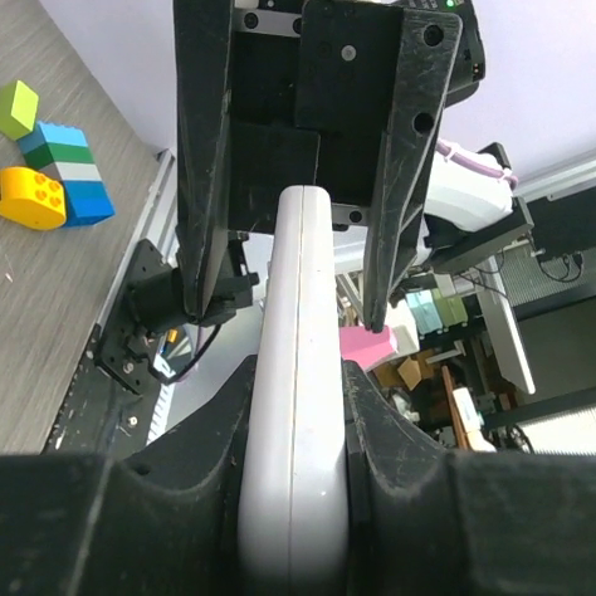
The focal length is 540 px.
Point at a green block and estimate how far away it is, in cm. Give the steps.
Pixel: (53, 152)
Endpoints: (26, 159), (88, 150)
Size in the image = √((88 − 26)² + (159 − 150)²) = 63 px
Physical size ≈ 6.3 cm
Distance from the camera = focal length × physical size / size in the image = 540 × 6.3 / 63 = 54.0 cm
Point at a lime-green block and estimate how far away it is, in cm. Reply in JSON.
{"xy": [15, 102], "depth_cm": 51.0}
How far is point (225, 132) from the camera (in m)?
0.20
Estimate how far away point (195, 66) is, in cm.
19.9
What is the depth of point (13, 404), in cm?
42.8
